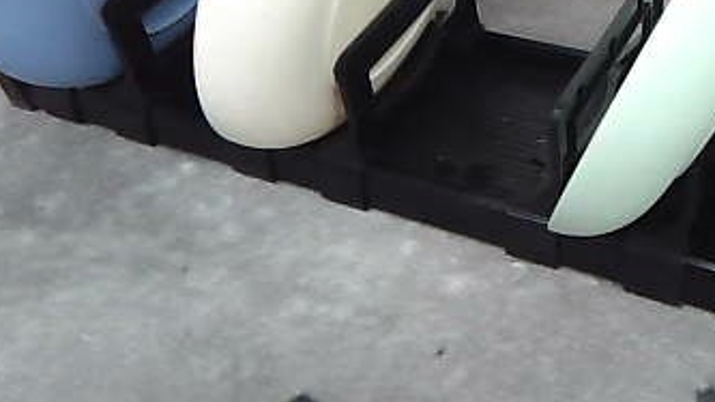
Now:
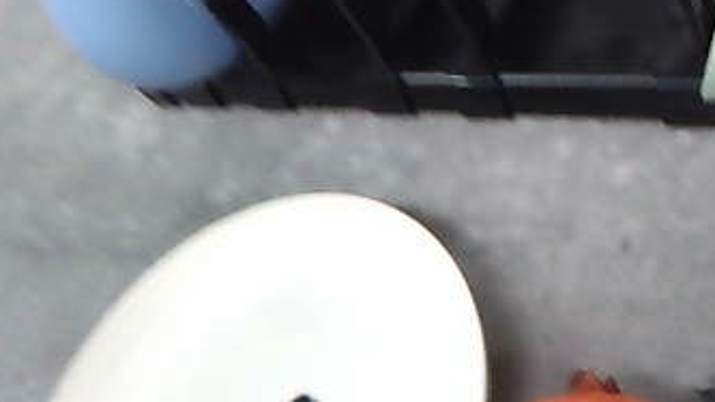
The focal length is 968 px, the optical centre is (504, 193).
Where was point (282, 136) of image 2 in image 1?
[131, 164]
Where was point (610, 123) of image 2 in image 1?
[456, 237]
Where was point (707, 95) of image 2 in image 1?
[551, 227]
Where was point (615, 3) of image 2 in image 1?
[488, 133]
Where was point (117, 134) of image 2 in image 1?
out of view
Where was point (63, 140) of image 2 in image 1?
out of view
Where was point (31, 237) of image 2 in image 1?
out of view
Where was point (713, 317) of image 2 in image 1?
out of view
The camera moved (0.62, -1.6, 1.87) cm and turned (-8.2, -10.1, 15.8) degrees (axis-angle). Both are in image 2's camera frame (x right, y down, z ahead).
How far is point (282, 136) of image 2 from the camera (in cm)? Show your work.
Match in image 1: (131, 164)
Lens distortion: small
Without the rotation = (131, 164) rotated by (8.2, 10.1, -15.8) degrees = (300, 106)
Disparity in y = 106 - 136 = -30 px
Pixels from centre = 106 - 193 = -87 px
Depth = (focal length * move down - pixels from centre * move ahead) / disparity = (968 * (-1.6) - (-87) * 1.87) / (-30) = (-1548.8 - (-162.69)) / (-30) = -1386.11 / (-30) = 46.2 cm
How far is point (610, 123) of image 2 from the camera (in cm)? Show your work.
Match in image 1: (456, 237)
Lens distortion: small
Without the rotation = (456, 237) rotated by (8.2, 10.1, -15.8) degrees = (620, 87)
Disparity in y = 87 - 123 = -36 px
Pixels from centre = 87 - 193 = -106 px
Depth = (focal length * move down - pixels from centre * move ahead) / disparity = (968 * (-1.6) - (-106) * 1.87) / (-36) = (-1548.8 - (-198.22)) / (-36) = -1350.58 / (-36) = 37.5 cm
